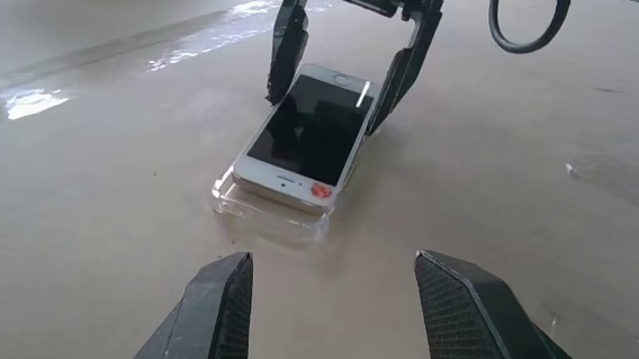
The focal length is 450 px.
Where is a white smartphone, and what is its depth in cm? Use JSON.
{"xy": [299, 155], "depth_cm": 23.0}
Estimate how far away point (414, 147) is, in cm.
26.1
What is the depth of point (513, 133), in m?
0.28
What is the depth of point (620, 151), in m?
0.28
